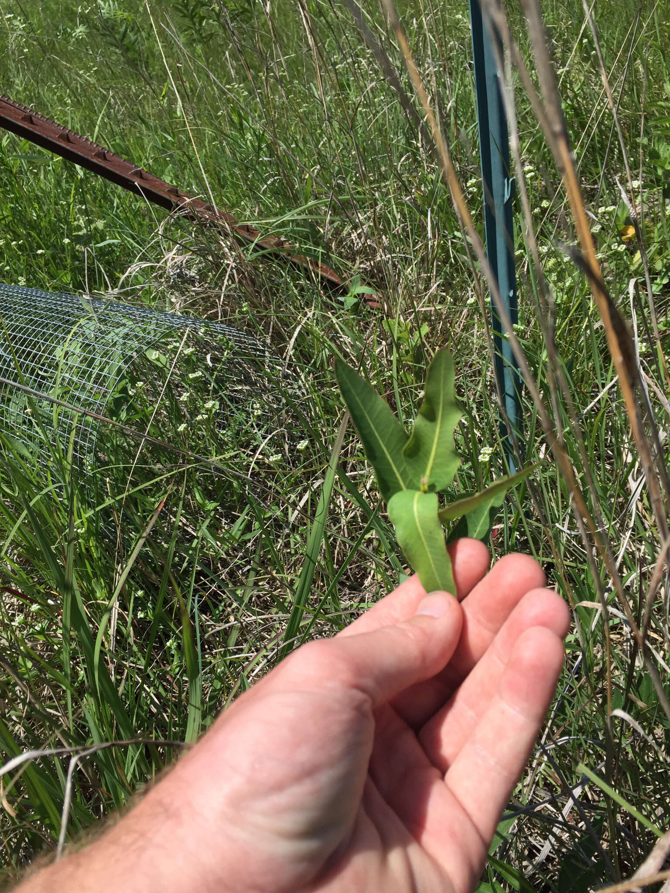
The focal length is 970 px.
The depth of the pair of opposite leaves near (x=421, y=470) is 38.8 centimetres.
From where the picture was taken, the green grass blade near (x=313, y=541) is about 47.1 centimetres away.
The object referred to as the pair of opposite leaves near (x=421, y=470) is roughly 10.2 centimetres long.
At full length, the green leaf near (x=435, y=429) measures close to 5.5 centimetres.
